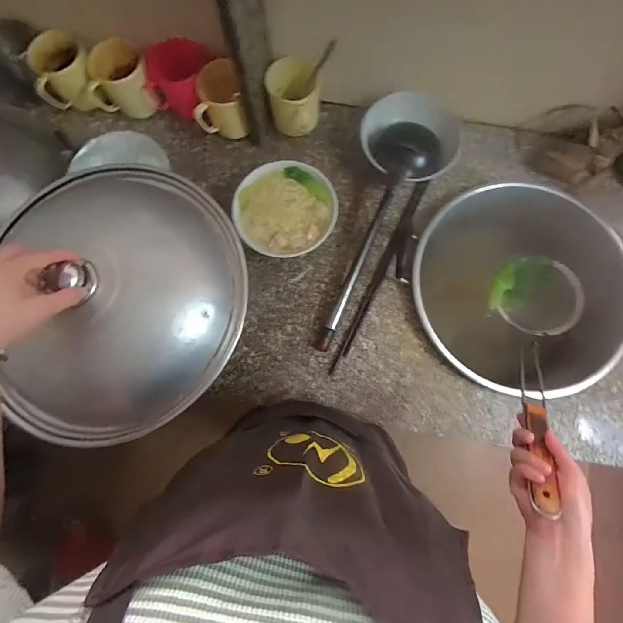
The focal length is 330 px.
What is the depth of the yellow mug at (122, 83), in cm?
64.3
